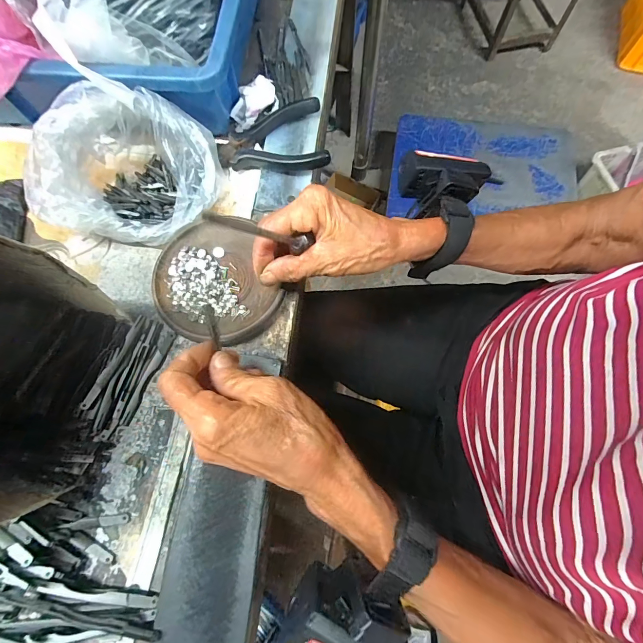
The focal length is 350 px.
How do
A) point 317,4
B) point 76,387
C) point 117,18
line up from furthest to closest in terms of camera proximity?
1. point 317,4
2. point 117,18
3. point 76,387

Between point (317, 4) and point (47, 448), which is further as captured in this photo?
point (317, 4)

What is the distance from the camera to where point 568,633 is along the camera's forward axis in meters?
0.201

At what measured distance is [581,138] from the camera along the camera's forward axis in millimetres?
1117

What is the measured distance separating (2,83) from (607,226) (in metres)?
0.502

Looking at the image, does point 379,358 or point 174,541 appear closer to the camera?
point 174,541

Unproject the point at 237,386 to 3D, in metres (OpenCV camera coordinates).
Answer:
(-0.049, 0.038, 0.205)

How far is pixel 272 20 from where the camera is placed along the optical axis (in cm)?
41.7

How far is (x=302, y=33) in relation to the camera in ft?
1.287

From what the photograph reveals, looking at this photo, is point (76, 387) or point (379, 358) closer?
point (76, 387)

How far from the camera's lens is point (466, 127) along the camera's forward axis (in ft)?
3.361

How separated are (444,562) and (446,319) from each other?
25.5 centimetres

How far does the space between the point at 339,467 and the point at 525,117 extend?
4.743 ft

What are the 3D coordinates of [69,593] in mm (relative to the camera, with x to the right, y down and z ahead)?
(-159, 172, 220)

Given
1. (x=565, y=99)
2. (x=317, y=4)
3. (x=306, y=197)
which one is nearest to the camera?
(x=306, y=197)

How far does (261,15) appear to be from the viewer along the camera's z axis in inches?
16.31

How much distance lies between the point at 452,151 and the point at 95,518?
1.164 metres

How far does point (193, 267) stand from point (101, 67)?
0.592 ft

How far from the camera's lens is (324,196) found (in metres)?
0.228

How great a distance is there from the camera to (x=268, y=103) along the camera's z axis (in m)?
0.356

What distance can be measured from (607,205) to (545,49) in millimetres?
1440

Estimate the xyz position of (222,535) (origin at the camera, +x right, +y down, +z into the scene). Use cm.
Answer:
(-6.7, 14.5, 23.6)

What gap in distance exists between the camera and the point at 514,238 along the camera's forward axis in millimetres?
285
